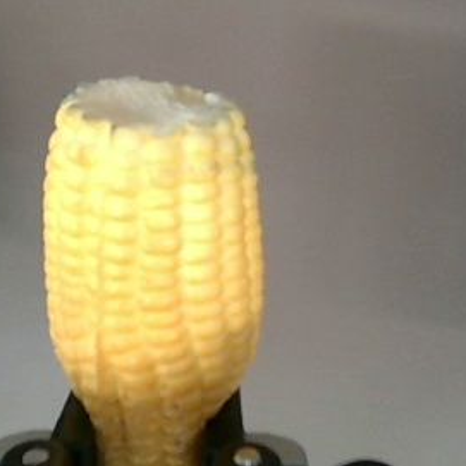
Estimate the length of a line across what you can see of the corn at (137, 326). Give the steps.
True size ~ 4.3 cm
Edge pixels: (50, 326), (260, 326)
Size in the image = 260 - 50 = 210 px
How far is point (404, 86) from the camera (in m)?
0.33
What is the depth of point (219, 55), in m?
0.34
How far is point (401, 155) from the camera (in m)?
0.35
